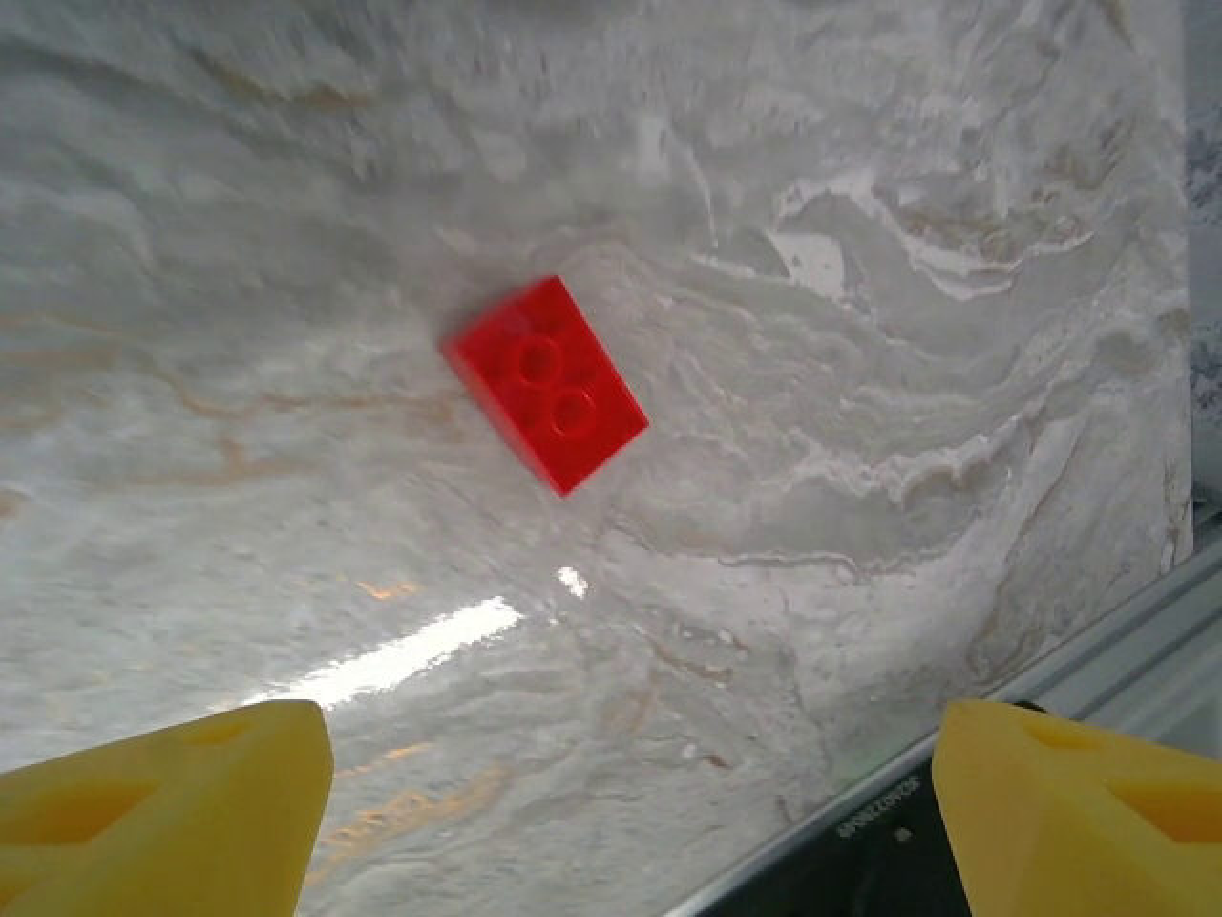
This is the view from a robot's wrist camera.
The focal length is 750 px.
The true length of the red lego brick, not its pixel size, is 5 cm.
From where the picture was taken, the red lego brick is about 19 cm away.
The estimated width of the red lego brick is 3 cm.
